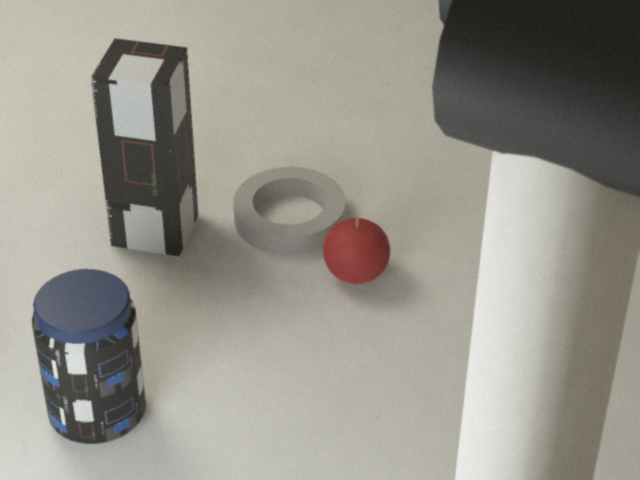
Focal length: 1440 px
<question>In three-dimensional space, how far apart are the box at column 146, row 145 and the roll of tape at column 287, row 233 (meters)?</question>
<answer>Roughly 0.17 m</answer>
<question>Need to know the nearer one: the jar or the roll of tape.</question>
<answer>The jar</answer>
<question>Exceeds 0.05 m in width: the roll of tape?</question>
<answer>Yes</answer>
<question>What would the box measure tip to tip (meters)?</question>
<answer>Roughly 0.22 m</answer>
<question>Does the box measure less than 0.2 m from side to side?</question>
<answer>Yes</answer>
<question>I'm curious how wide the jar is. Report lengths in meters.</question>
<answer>Roughly 0.08 m</answer>
